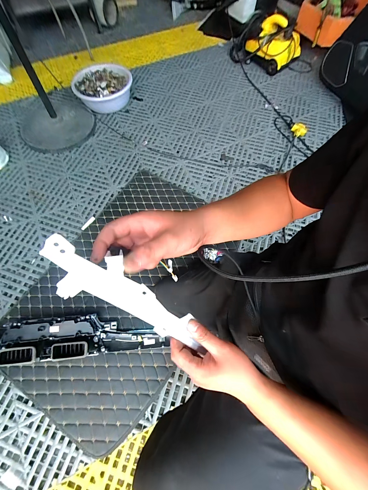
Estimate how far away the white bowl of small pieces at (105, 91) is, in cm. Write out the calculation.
Endpoints: (70, 86), (131, 86)
Physical size ≈ 39.8 cm
Apparent size = 131 - 70 = 61 px
Focal length ≈ 190 px
Distance = focal length · physical size / apparent size = 190 · 39.8 / 61 = 124.0 cm
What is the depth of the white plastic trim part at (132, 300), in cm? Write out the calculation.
Endpoints: (46, 239), (204, 351)
Physical size ≈ 24.8 cm
Apparent size = √((204 - 46)² + (351 - 239)²) = 194 px
Distance = focal length · physical size / apparent size = 190 · 24.8 / 194 = 24.3 cm
